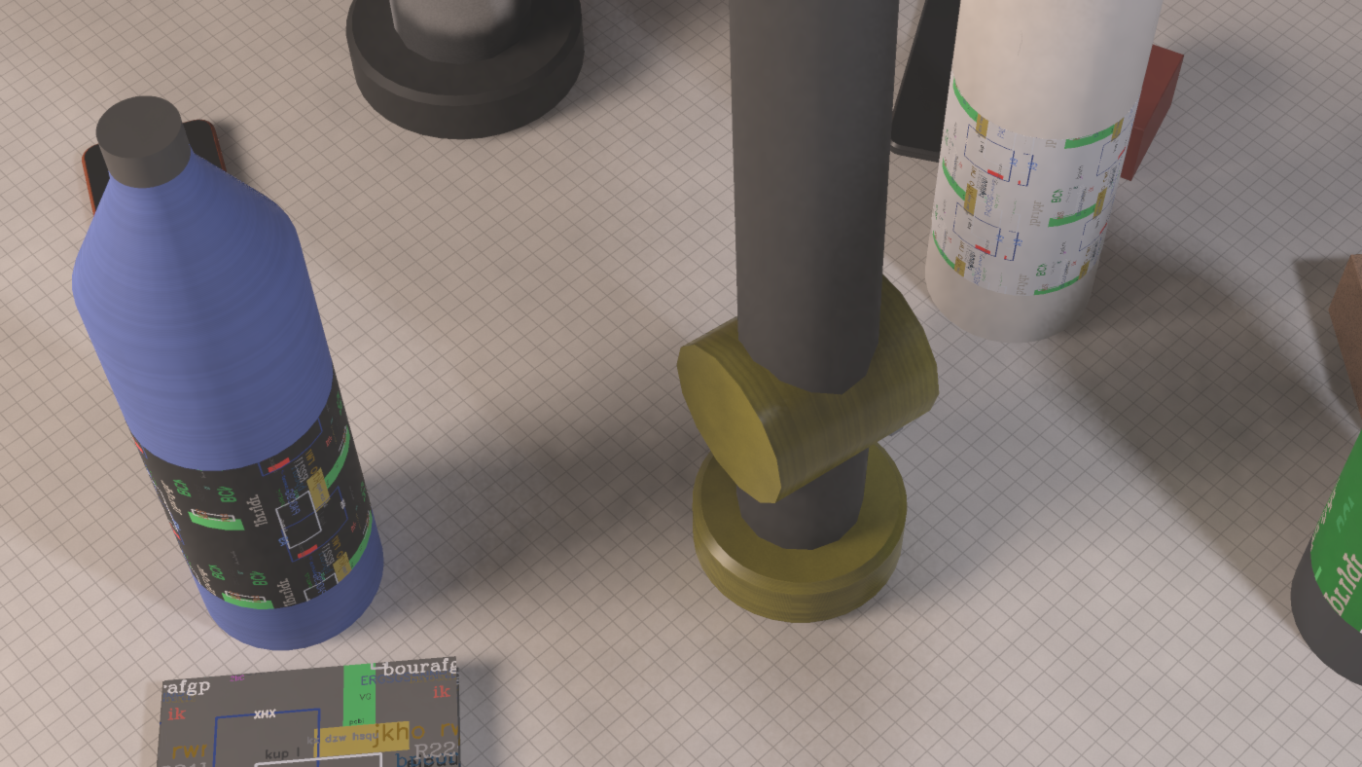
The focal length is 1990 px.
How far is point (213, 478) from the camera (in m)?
0.81
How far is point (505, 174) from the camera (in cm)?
110.2
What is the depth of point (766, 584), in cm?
91.2
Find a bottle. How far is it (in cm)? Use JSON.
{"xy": [227, 384], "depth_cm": 76.3}
